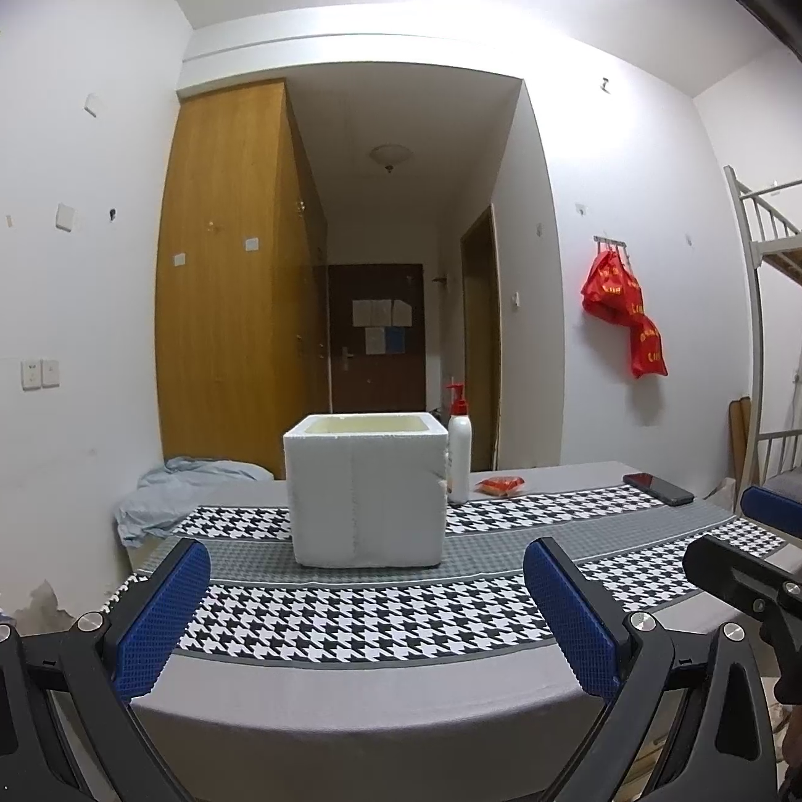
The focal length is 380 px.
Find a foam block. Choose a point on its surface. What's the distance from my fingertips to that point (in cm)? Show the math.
Where the fingertips would meet: pixel (364, 528), depth ≈ 13.1 cm
Foam block: pixel (367, 502), depth ≈ 41.4 cm
Ahead = object depth - fingertip depth = 41.4 - 13.1 = 28.3 cm
Right of the fingertips ≈ 0.3 cm
Down from the fingertips ≈ 4.6 cm
Total distance = sqrt(ahead^2 + right^2 + down^2) = sqrt(28.3^2 + 0.3^2 + 4.6^2) = 28.7 cm
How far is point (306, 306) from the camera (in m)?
2.518
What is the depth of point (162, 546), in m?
0.477
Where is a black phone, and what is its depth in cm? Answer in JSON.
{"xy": [648, 483], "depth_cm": 59.6}
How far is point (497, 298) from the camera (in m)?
2.289
